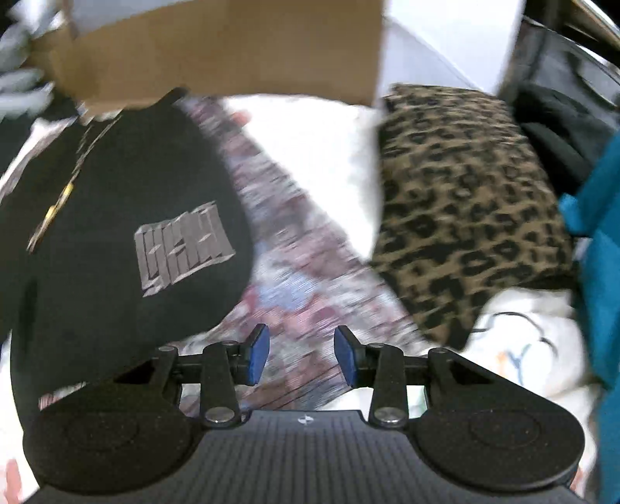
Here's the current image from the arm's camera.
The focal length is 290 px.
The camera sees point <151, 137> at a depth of 33.5 centimetres.
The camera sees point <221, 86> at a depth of 44.9 centimetres.
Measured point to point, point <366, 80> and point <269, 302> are 36.3 centimetres apart.
